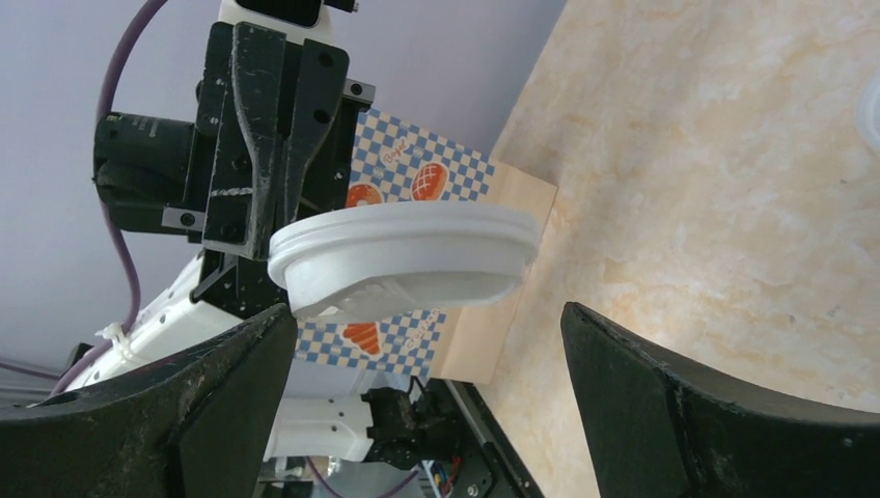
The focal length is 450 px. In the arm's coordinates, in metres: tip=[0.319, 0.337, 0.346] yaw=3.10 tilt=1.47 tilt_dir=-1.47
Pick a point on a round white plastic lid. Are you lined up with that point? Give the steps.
Round white plastic lid: pixel (374, 261)
Where the gripper would land if lowered straight down: (428, 313)
Gap right in the image ≈ 0.014 m (as if seen from straight overhead; perspective puts the point's pixel left of the landing spot)
Gap up in the image ≈ 0.004 m
Image right, in the arm's axes = (cos(yaw), sin(yaw)) = (cos(3.10), sin(3.10)) = (-0.999, 0.042)
Image up, in the arm's axes = (-sin(yaw), cos(yaw)) = (-0.042, -0.999)
Move = gap right * image right + gap up * image up = 0.014 * (-0.999, 0.042) + 0.004 * (-0.042, -0.999) = (-0.014, -0.003) m
Target = tip + move = (0.319, 0.337) + (-0.014, -0.003) = (0.305, 0.334) m
Distance to move = sqrt((-0.014)^2 + (-0.003)^2) = 0.014 m
Lined up (within 0.02 m)? 0.014 < 0.02, so yes
